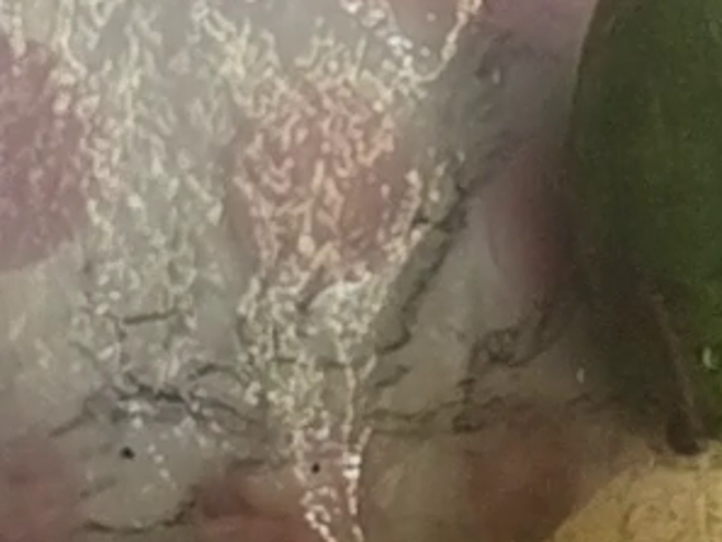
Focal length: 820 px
Tell me if the spot at (475, 521) is nearer to the camera than 4 inches. Yes or no?

No

In three-dimensional space, how far apart are the spot at (295, 322) and the spot at (606, 83)?

1.9 inches

Please compare the spot at (115, 329) and the spot at (509, 96) and say which is nearer to the camera.

The spot at (115, 329)

How far away from the viewer does the spot at (606, 83) sit?

3.9 inches

what's the real distance the spot at (412, 360) to the spot at (115, 329)

1.6 inches

